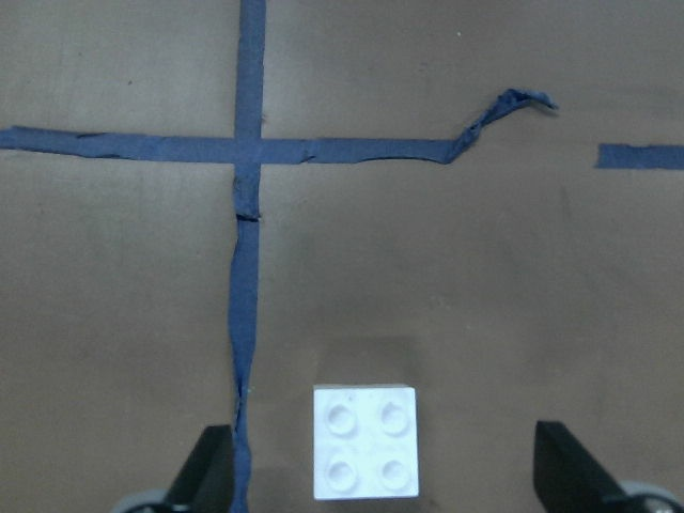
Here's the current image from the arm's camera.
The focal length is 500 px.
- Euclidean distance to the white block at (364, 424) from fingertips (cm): 1
